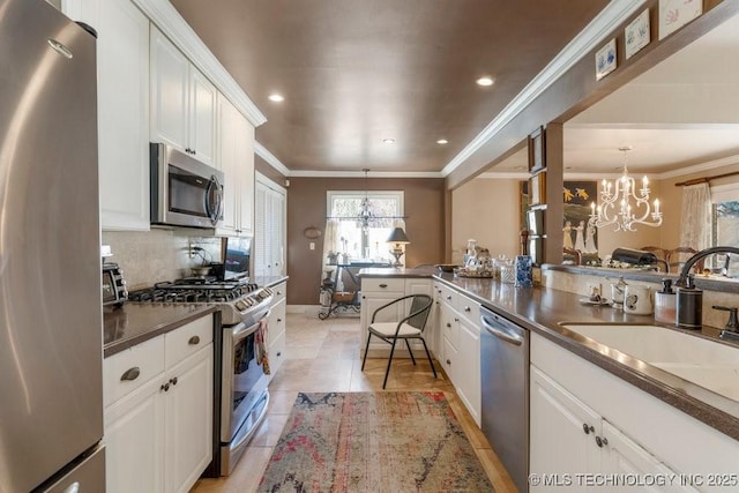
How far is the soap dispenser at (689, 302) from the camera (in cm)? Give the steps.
Opposite edges: (689, 275), (689, 329)
Physical size ≈ 19.6 cm
Size in pixels = 329 − 275 = 54 px
Focal length ≈ 380 px
Distance from the camera = focal length × physical size ÷ size in pixels = 380 × 19.6 ÷ 54 = 137.9 cm
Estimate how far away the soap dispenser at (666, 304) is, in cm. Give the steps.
Opposite edges: (665, 278), (665, 323)
Physical size ≈ 18.3 cm
Size in pixels = 323 − 278 = 45 px
Distance from the camera = focal length × physical size ÷ size in pixels = 380 × 18.3 ÷ 45 = 154.5 cm
